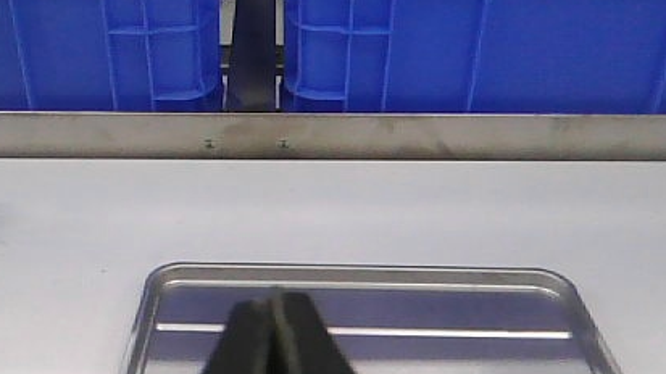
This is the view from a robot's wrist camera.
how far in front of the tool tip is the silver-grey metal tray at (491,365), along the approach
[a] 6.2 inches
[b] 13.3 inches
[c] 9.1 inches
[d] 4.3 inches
c
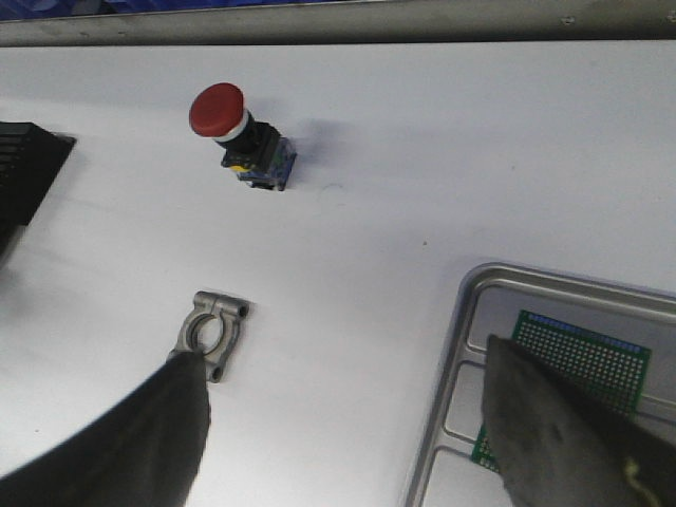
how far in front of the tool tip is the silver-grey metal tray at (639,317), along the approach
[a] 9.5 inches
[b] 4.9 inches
b
